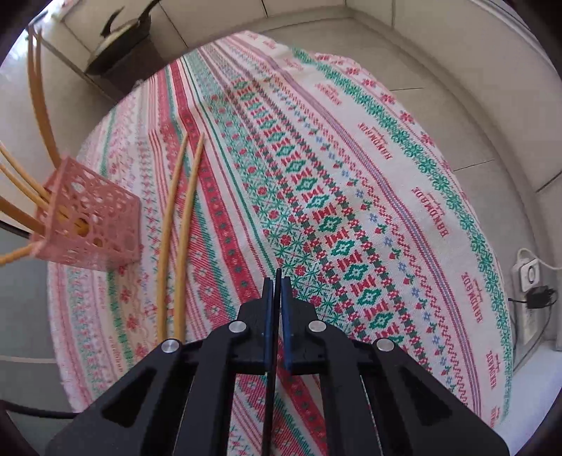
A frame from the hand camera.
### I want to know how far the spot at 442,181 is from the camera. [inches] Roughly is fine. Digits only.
5

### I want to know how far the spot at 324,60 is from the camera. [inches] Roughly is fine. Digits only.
8

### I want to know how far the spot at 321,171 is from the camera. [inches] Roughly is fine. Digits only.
6

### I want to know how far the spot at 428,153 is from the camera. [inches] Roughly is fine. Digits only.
5

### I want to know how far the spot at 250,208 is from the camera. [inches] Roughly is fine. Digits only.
6

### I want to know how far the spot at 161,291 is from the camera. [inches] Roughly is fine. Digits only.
6

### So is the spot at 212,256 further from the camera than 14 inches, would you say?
nope

